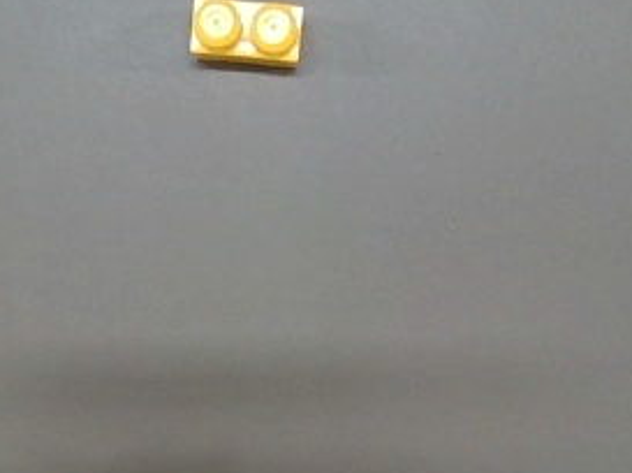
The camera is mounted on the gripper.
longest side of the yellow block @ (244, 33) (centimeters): 5.9
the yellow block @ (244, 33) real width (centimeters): 3.3
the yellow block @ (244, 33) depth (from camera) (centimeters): 49.9
